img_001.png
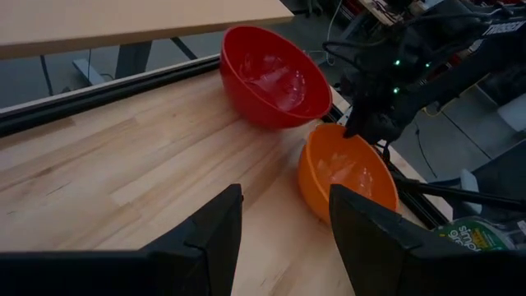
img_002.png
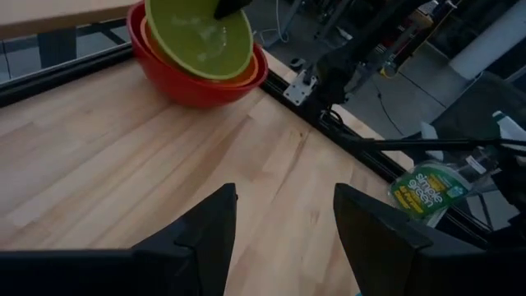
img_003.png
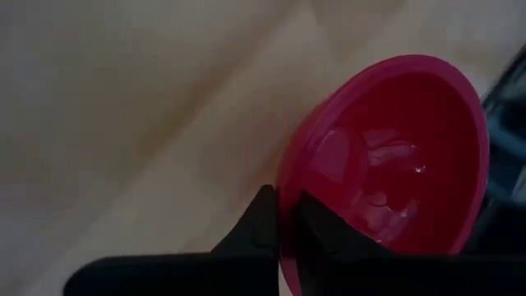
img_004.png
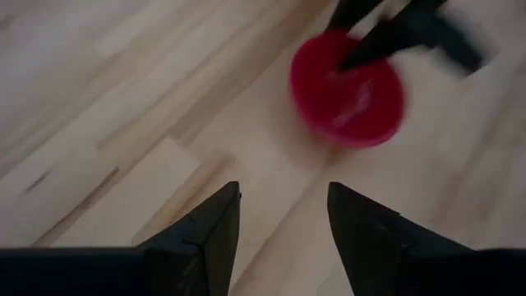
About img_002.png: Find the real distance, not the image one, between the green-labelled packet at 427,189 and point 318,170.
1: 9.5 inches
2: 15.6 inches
1
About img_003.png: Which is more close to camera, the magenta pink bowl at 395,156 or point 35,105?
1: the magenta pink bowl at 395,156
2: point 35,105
2
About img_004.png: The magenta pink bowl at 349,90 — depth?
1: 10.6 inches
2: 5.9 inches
1
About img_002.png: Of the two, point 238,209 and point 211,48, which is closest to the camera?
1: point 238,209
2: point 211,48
1
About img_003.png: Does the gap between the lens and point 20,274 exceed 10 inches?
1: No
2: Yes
1
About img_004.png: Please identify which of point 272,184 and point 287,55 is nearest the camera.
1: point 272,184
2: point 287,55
1
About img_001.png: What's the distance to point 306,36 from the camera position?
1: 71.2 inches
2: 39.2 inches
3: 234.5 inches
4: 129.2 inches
4
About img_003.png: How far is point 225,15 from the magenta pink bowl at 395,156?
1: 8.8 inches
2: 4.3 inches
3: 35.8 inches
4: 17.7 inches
2
